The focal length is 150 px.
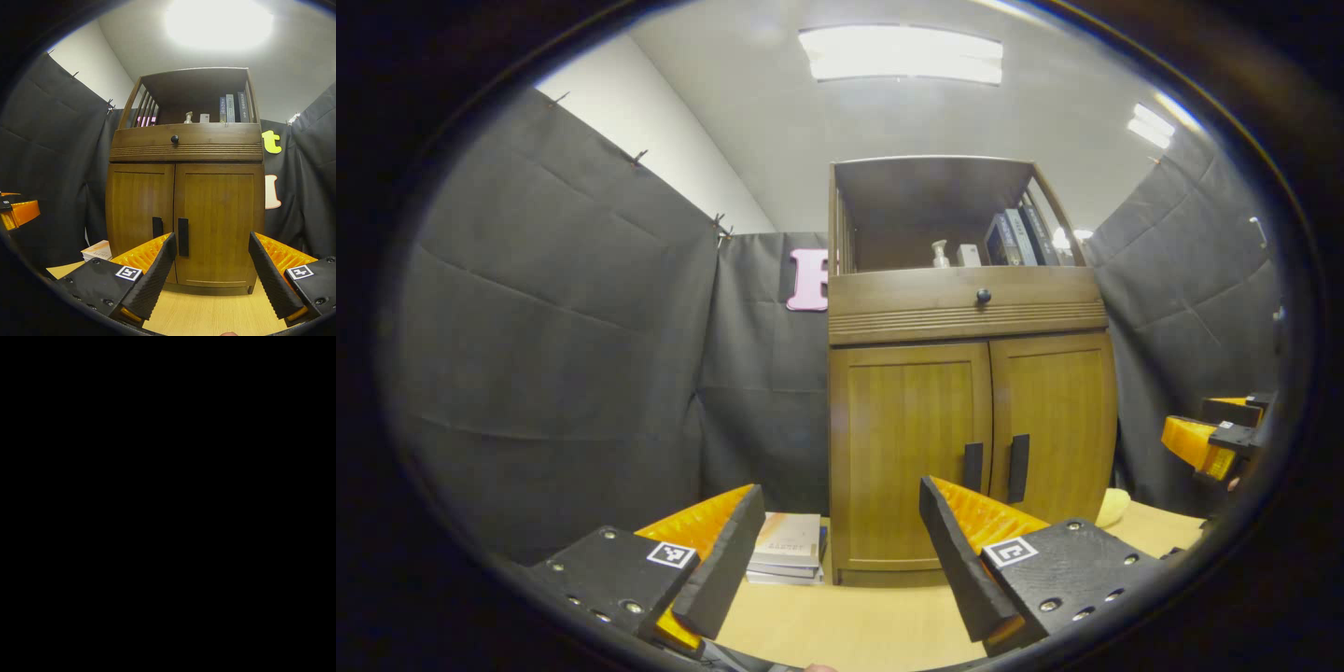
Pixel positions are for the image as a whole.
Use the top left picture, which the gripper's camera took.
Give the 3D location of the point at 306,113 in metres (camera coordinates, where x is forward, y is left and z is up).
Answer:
(0.768, -1.100, 0.554)

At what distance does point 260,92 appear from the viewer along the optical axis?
4.856 ft

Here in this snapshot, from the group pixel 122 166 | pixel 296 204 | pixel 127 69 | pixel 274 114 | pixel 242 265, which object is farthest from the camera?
pixel 127 69

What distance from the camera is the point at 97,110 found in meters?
1.226

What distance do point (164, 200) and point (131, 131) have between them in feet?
1.061

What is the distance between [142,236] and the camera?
0.466 metres

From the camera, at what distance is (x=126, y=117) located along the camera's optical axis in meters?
0.650

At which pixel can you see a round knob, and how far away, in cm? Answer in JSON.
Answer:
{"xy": [174, 138], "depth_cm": 48.3}

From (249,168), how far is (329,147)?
0.763 meters

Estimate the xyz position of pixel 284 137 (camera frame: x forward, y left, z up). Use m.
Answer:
(1.120, -1.122, 0.360)

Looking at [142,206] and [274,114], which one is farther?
[274,114]

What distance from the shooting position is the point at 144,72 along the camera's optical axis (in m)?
1.773

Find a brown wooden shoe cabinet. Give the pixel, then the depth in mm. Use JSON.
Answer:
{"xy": [185, 186], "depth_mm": 453}

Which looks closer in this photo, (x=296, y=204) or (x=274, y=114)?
(x=296, y=204)

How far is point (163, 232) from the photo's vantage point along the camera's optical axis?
0.429 metres

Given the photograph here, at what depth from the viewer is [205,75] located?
0.636m

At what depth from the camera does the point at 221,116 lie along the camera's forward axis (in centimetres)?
63.2

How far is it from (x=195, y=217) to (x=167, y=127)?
356mm

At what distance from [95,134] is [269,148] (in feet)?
5.221
